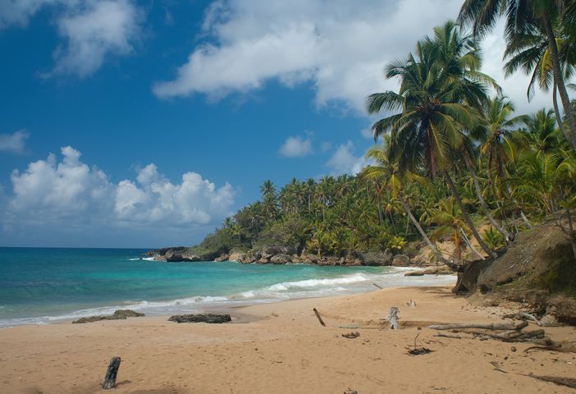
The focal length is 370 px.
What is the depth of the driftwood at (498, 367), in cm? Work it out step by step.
Opposite edges: (491, 361), (504, 373)
Actual size ≈ 33.9 cm
Apparent size = √((504 - 491)² + (373 - 361)²) = 18 px
Distance from the camera = focal length · actual size / apparent size = 370 · 33.9 / 18 = 696.8 cm
